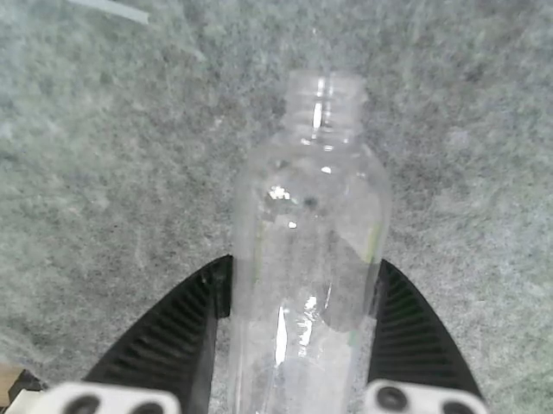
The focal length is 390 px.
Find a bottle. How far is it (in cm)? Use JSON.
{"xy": [314, 206], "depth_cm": 13.4}
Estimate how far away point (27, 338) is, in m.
0.160
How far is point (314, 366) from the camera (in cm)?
15.3
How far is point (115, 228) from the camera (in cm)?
14.5
